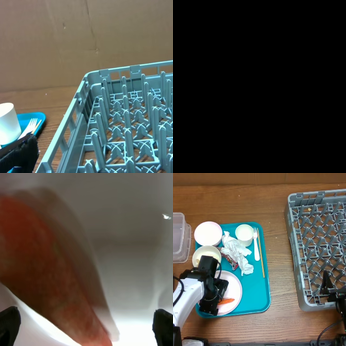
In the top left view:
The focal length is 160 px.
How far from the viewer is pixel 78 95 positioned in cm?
36.6

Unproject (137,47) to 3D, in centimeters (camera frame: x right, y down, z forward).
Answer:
(18.4, -14.2, 54.4)

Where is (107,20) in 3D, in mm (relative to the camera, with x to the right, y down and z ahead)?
(73, -229, 530)

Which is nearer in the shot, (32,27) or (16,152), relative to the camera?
(16,152)

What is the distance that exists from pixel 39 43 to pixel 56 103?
0.818ft

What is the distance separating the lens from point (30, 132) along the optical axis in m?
0.431

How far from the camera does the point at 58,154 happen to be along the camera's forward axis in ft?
0.844

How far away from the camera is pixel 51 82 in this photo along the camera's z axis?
71.2 centimetres

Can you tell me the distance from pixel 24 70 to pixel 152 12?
0.562 m

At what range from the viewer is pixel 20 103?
64.2cm

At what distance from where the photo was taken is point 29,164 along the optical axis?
9.2cm

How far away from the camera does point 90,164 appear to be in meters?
0.242

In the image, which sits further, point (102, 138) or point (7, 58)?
point (7, 58)

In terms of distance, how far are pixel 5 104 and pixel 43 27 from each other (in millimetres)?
320

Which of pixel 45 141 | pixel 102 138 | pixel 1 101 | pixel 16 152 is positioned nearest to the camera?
pixel 16 152

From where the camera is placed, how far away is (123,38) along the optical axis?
1.783 ft

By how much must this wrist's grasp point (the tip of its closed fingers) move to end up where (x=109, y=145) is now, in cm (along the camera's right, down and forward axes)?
(3.2, 8.5, 22.0)

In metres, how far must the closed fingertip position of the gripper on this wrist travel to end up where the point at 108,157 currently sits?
0.234

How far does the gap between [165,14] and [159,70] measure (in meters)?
0.190

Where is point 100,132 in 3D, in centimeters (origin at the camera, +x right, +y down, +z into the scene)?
(2.9, 9.1, 30.4)

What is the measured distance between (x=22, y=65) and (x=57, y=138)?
0.548m

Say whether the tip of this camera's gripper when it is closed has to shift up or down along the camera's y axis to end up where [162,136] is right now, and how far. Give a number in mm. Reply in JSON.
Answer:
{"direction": "down", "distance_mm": 43}

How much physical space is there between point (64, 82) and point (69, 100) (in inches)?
5.79

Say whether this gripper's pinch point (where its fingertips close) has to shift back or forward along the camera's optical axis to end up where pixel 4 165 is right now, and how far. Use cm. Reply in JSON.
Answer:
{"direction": "back", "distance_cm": 2.1}

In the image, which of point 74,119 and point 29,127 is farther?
point 29,127

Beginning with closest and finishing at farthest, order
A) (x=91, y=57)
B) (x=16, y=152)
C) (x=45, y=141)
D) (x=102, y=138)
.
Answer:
(x=16, y=152) < (x=102, y=138) < (x=45, y=141) < (x=91, y=57)

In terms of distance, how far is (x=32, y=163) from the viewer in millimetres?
95
